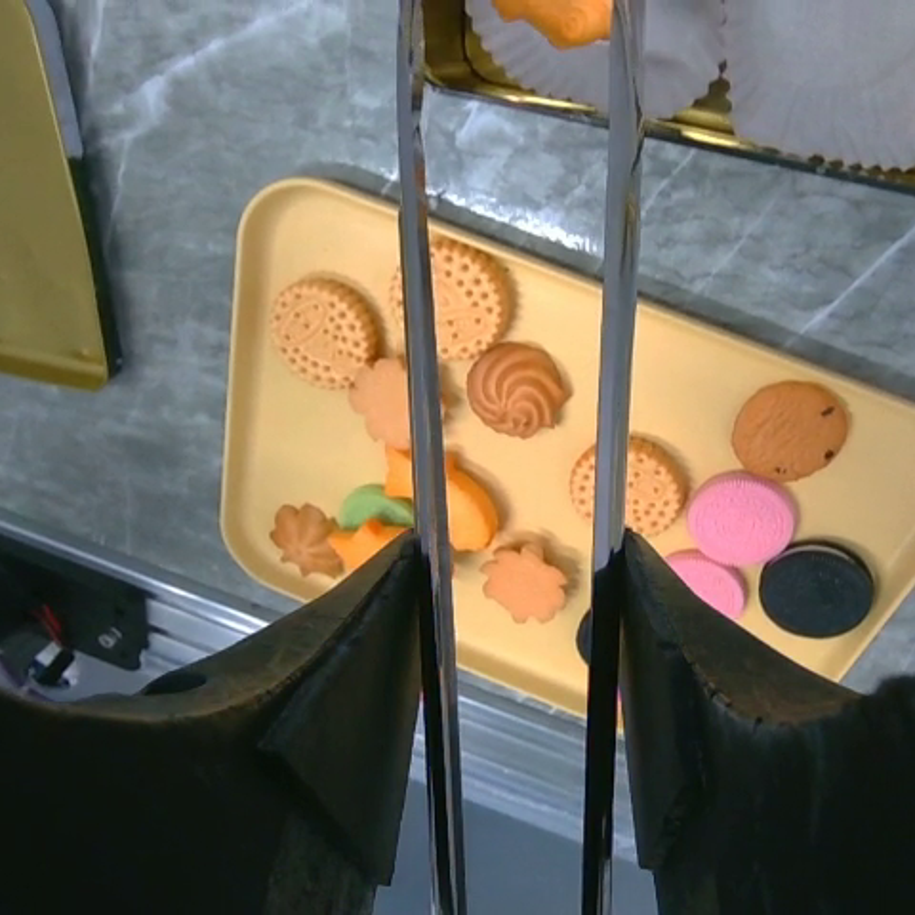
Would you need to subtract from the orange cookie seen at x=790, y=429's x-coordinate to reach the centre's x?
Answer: yes
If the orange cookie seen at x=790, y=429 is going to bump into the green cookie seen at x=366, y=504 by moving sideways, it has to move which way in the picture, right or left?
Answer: left
